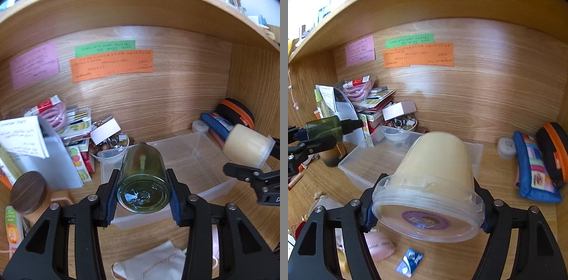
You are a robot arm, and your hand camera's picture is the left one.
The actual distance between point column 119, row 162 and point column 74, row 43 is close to 31.3 cm.
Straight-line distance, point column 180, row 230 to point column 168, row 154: 19.2 cm.
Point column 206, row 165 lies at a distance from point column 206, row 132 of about 15.9 cm.
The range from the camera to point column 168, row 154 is 33.8 cm.
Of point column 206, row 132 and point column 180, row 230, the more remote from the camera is point column 206, row 132.
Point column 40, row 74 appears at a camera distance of 22.6 cm.
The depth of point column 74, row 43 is 21.6 cm.
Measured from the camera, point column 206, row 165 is 31.1 cm away.
